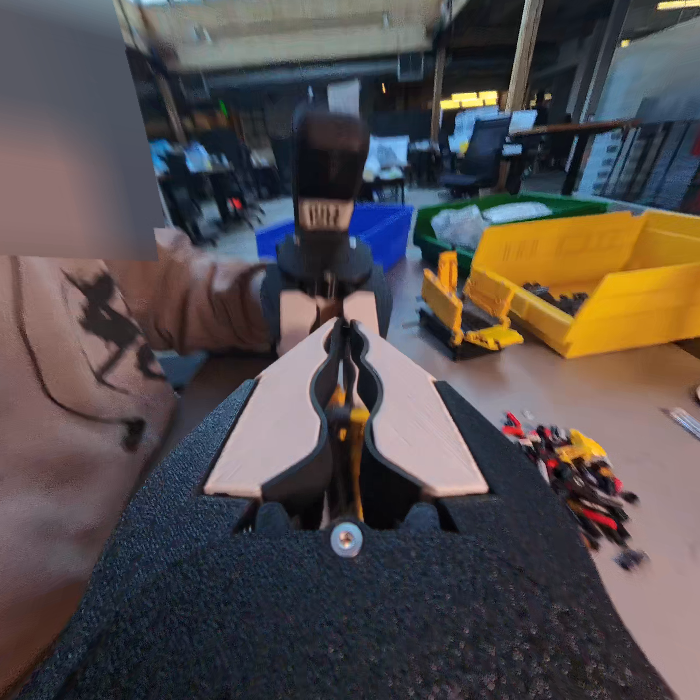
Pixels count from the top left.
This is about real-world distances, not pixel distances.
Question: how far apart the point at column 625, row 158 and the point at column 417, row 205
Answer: 301.3 cm

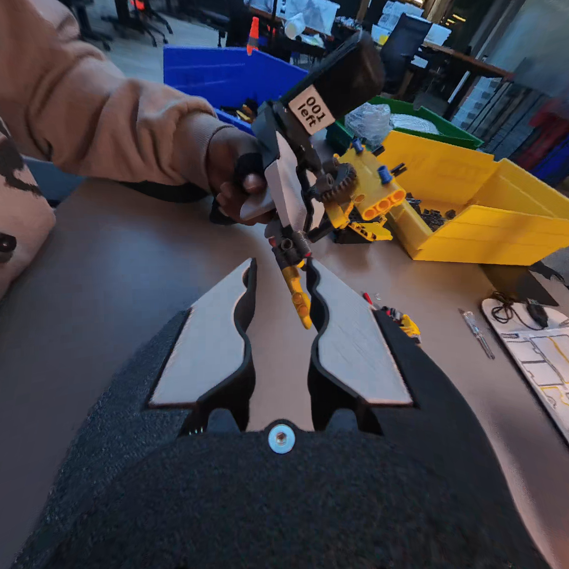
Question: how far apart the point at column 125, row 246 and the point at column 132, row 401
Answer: 22.8 cm

